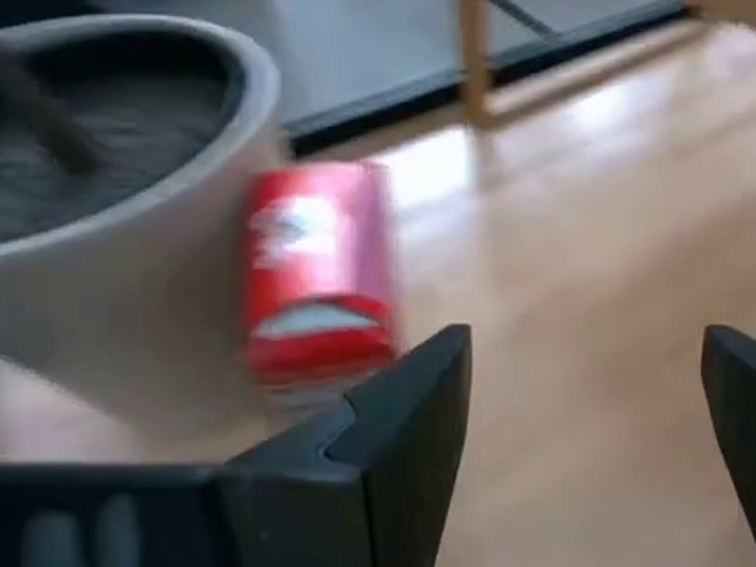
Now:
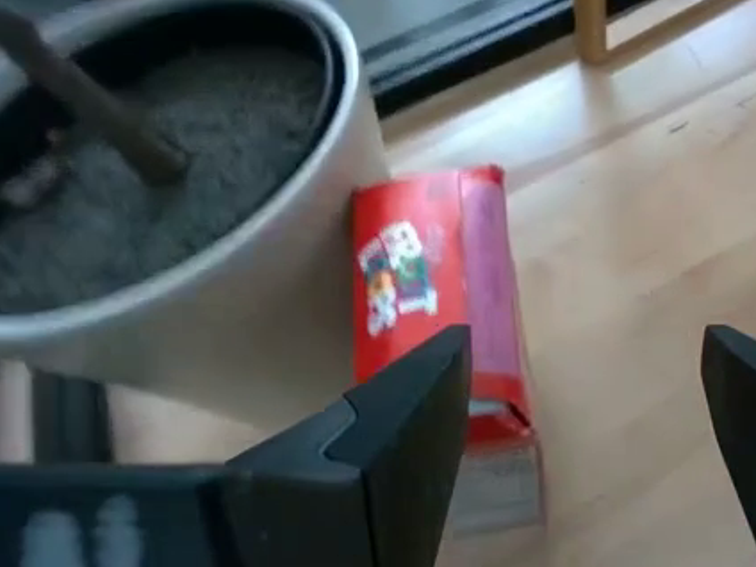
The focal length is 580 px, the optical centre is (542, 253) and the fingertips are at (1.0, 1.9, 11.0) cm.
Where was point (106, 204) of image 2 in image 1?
[17, 188]
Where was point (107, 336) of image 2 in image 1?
out of view
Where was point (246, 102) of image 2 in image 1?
[161, 112]
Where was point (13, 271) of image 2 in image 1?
out of view
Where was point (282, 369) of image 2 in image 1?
[170, 344]
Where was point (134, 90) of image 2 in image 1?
[52, 99]
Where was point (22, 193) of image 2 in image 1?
out of view
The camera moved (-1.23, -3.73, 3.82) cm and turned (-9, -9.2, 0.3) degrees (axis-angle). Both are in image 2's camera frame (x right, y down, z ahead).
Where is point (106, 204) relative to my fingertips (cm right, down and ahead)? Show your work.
Match in image 1: (17, 188)
Lens distortion: small
Corrected for the turn = (17, 188) rotated by (9, 9.2, -0.3) degrees = (154, 109)
Parallax in y = 109 − 204 = -95 px
Pixels from centre = 109 − 253 = -144 px
Depth = (focal length × move down − pixels from centre × move ahead) / parallax = (580 × (-3.73) − (-144) × 3.82) / (-95) = (-2163.4 − (-550.08)) / (-95) = -1613.32 / (-95) = 17.0 cm
Right of the camera ≈ -13.0 cm
Down from the camera ≈ -1.5 cm
Offset = (right, down, depth) − fingertips = (-13.0, -1.5, 17.0) − (1.0, 1.9, 11.0) = (-14.0, -3.4, 6.0) cm
Between the fingers? no
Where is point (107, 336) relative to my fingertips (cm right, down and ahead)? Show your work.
Match in image 1: out of view, so can't triangulate
Depth by eye ≈ 12.9 cm
Right of the camera = (x − centre x) × depth / focal length = (107 − 542) × 12.9 / 580 = -9.7 cm
Down from the camera = (y − centre y) × depth / focal length = (336 − 253) × 12.9 / 580 = 1.8 cm
Offset = (right, down, depth) − fingertips = (-9.7, 1.8, 12.9) − (1.0, 1.9, 11.0) = (-10.7, -0.1, 1.9) cm
Between the fingers? no
